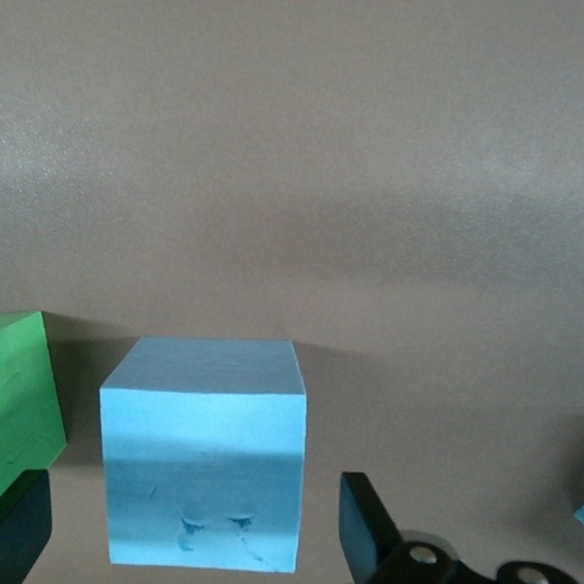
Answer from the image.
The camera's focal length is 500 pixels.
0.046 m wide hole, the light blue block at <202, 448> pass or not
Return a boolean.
False
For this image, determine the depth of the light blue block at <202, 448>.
Estimated at 14.7 cm.
